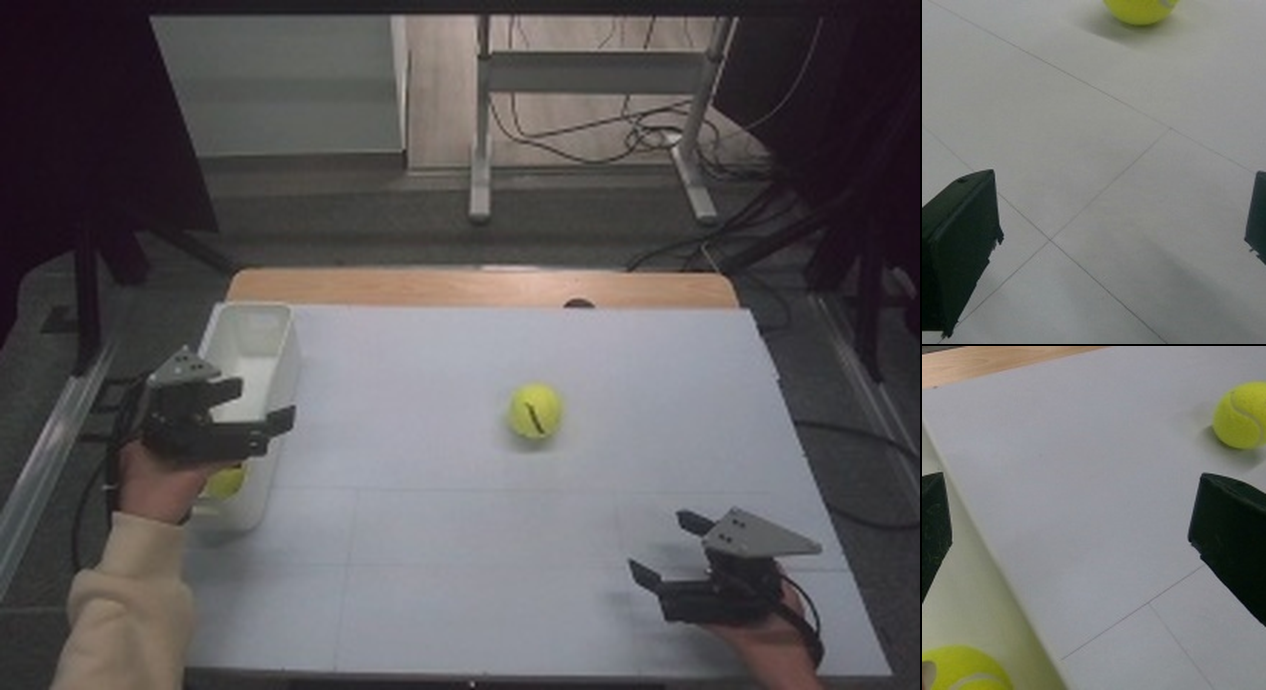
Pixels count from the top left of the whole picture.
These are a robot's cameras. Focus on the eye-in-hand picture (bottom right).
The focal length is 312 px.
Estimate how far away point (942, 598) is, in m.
0.216
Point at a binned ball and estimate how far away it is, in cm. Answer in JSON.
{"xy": [962, 672], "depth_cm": 17.9}
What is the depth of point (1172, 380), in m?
0.401
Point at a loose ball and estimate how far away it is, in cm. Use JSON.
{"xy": [1251, 414], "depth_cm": 29.6}
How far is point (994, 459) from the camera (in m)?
0.289
